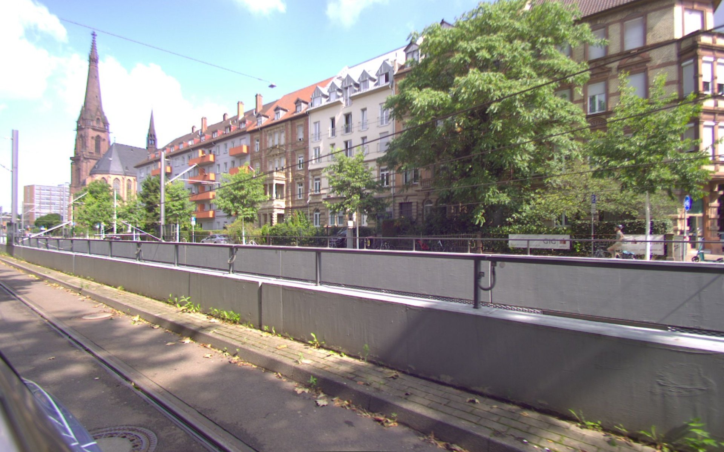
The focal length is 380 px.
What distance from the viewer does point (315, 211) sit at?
44.2 metres

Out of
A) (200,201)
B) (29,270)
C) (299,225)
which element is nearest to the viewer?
(29,270)

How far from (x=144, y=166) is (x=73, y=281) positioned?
255 ft

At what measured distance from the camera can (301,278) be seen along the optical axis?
16536 millimetres

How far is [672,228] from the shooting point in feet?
62.0

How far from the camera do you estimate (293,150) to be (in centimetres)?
4634

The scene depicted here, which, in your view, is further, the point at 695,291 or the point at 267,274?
the point at 267,274

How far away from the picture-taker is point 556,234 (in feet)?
71.8

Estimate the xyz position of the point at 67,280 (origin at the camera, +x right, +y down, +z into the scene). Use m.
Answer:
(-8.20, 1.54, 10.68)

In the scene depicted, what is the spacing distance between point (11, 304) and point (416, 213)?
98.3 ft

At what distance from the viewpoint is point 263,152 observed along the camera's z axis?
50439 mm

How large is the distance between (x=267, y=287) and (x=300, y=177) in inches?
1129

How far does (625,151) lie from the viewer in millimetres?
16332

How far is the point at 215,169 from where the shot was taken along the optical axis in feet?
195

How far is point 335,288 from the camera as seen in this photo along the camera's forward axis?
15157 millimetres

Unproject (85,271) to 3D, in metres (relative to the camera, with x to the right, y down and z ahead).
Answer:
(-7.68, 1.28, 10.66)

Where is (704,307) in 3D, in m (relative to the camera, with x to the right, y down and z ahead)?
(7.36, 1.70, 7.95)

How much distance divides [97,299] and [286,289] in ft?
31.4

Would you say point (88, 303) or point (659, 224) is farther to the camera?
point (659, 224)

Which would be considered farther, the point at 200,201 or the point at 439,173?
the point at 200,201

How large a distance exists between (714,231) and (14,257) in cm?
3981

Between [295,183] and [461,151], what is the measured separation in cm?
2457

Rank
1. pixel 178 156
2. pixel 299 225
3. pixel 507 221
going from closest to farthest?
pixel 507 221 < pixel 299 225 < pixel 178 156
